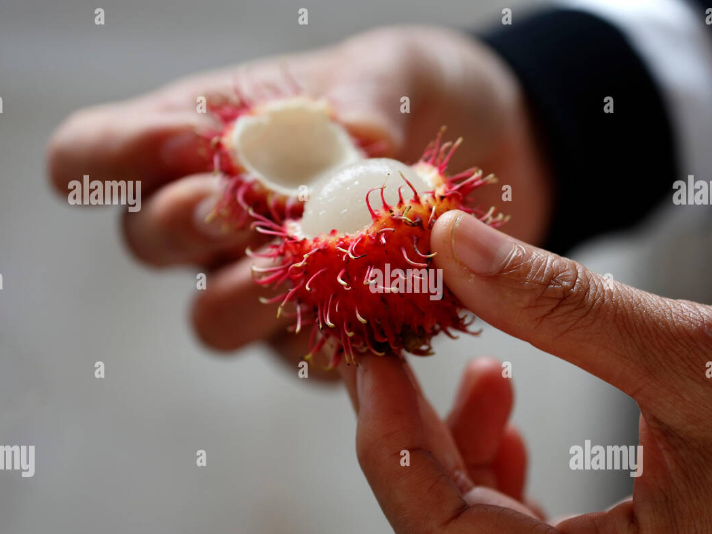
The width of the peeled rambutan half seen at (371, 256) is 4.1 cm.
